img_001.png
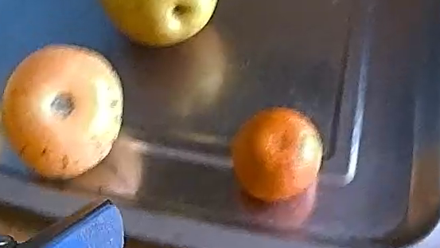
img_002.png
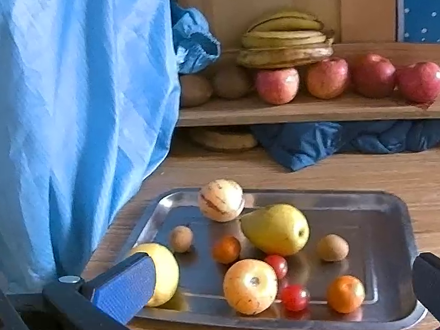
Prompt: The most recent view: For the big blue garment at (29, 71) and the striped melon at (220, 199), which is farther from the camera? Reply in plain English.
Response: My answer is the striped melon.

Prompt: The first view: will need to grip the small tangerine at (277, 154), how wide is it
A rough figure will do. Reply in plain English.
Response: Approximately 33 mm.

